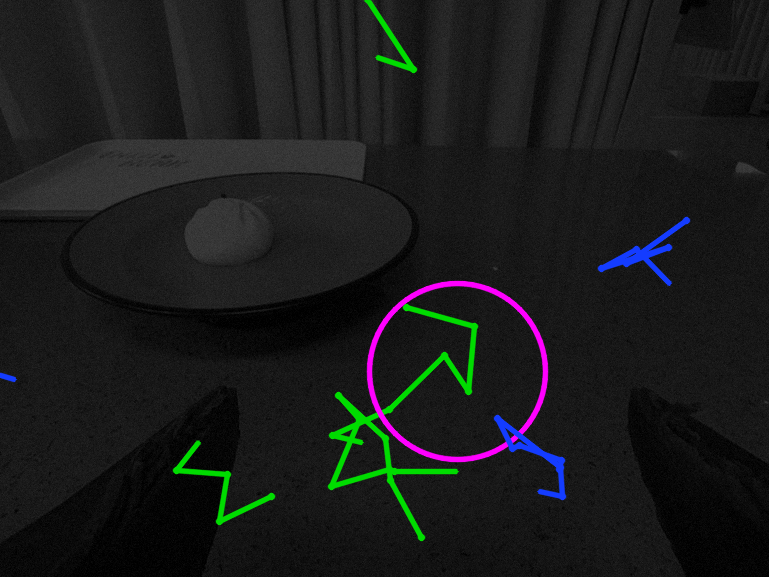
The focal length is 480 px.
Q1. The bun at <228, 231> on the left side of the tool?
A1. Yes

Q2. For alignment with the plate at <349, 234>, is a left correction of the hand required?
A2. Yes

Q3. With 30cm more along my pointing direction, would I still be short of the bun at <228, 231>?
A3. No

